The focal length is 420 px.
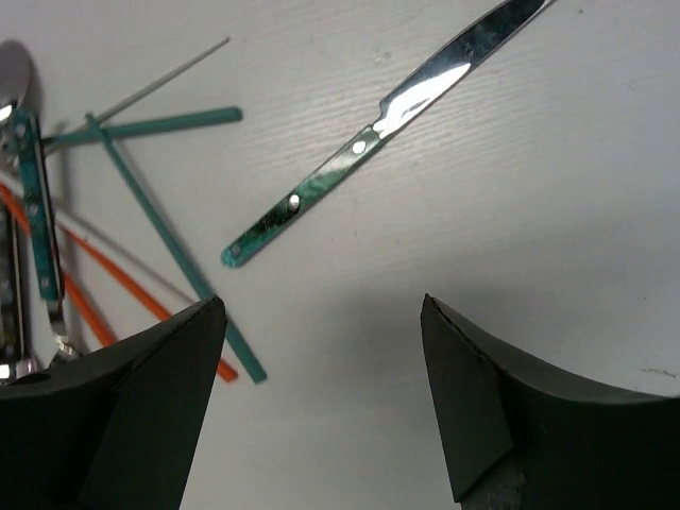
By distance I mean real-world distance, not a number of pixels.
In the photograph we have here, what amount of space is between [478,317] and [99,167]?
24.5cm

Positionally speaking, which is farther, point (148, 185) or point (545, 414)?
point (148, 185)

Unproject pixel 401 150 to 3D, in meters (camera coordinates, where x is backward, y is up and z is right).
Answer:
(-0.219, 0.058, 0.032)

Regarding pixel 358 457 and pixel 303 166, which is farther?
pixel 358 457

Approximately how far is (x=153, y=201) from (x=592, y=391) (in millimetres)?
249

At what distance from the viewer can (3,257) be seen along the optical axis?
269 millimetres

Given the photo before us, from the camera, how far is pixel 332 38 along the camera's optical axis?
0.217 metres

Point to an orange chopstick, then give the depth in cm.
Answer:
[129, 282], 26.3 cm

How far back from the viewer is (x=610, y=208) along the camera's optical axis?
203 mm

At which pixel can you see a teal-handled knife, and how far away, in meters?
(383,119), 0.218 meters

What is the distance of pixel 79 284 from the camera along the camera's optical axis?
274 millimetres

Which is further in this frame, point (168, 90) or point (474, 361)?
point (168, 90)

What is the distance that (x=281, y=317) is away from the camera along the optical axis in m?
0.248

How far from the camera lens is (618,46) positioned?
0.629 ft

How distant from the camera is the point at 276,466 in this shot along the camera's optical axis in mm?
266

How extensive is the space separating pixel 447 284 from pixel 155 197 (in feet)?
0.593

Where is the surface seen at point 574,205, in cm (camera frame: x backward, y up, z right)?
(-20.6, 2.8, 11.7)

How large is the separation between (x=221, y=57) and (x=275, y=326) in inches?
6.17

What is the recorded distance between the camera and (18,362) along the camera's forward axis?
0.282m
